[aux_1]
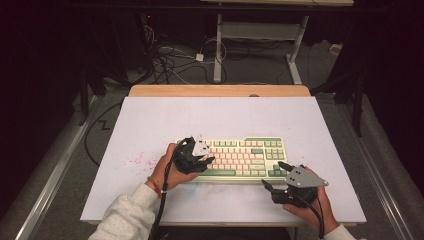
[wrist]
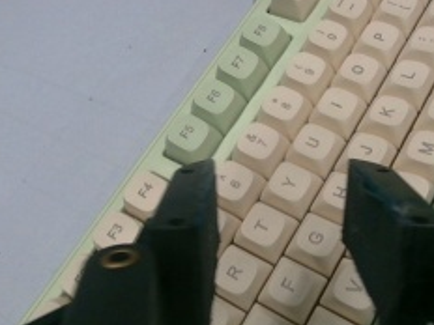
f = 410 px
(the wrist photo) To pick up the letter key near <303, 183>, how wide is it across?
0.6in
